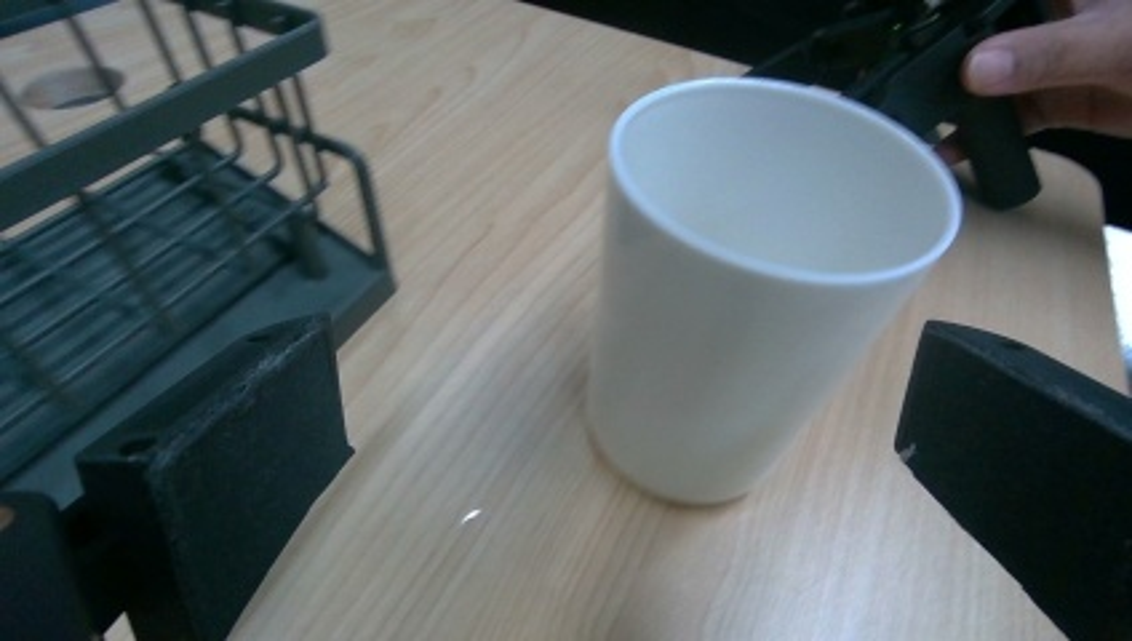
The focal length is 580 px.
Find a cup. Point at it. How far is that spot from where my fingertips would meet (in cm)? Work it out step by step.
Where the fingertips would meet: at (615, 359), depth ≈ 11.4 cm
Cup: at (762, 292), depth ≈ 10.6 cm
Forward = object depth - fingertip depth = 10.6 - 11.4 = -0.8 cm
Right of the fingertips ≈ 2.6 cm
Down from the fingertips ≈ -1.3 cm
Distance = √(forward² + right² + down²) = √((-0.8)² + 2.6² + (-1.3)²) = 3.0 cm
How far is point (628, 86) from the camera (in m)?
0.352
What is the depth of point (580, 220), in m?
0.267
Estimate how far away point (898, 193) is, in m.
0.133
